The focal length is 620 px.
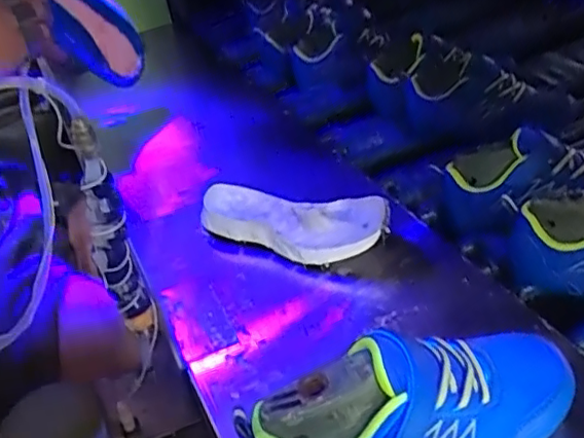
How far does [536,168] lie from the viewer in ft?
1.805

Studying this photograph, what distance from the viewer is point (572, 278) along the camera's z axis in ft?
1.569

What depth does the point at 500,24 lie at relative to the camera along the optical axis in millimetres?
1052

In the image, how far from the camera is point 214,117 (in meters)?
0.792

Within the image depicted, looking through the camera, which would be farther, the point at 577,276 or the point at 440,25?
the point at 440,25

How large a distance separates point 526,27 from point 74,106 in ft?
3.149

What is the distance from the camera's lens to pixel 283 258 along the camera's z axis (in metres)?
0.545

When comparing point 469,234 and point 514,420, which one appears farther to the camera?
point 469,234

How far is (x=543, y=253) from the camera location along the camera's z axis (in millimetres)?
489

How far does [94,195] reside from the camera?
1.333 feet

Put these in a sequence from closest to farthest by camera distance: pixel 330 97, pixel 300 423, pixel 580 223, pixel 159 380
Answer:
pixel 300 423 → pixel 580 223 → pixel 159 380 → pixel 330 97

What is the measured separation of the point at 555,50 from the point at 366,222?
1.830ft

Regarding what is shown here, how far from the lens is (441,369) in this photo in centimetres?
34.1

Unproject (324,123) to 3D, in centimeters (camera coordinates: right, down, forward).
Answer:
(4.3, -12.5, 81.6)

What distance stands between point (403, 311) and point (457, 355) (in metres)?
0.114

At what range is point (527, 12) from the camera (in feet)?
3.596

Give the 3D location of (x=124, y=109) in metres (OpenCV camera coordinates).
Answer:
(-0.231, -0.151, 0.859)

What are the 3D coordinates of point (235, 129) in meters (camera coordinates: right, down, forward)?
(-0.074, -0.119, 0.821)

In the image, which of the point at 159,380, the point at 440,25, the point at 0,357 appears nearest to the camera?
the point at 159,380

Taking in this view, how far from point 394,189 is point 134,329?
1.029 feet

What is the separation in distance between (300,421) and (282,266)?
0.234m

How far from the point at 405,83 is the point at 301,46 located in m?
0.184
